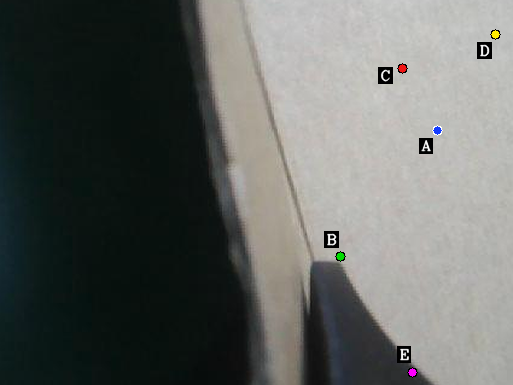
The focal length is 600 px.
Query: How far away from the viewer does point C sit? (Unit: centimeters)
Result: 20
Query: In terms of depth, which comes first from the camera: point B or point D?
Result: point B
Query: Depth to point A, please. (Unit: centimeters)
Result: 20
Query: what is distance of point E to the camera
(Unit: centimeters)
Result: 8
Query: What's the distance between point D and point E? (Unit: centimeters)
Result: 18
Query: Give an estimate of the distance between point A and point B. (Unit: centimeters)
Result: 6
